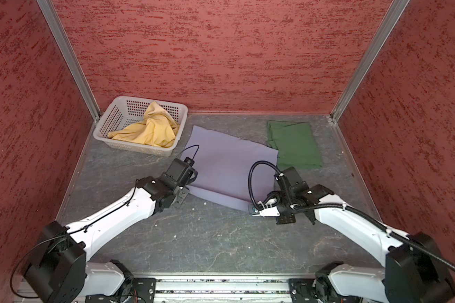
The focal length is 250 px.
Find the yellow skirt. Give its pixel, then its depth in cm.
(158, 128), 98.9 cm
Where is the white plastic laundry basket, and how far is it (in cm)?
(152, 126), 98.6 cm
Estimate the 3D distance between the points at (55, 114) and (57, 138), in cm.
9.2
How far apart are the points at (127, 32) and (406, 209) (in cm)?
117.2
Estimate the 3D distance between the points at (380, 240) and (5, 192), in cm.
91.6
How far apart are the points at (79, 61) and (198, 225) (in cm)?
83.0
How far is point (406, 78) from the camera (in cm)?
85.3
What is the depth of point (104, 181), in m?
1.00
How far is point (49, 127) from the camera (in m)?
0.90
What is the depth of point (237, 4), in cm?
87.1
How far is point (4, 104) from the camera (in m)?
0.70
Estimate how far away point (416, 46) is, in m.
0.82
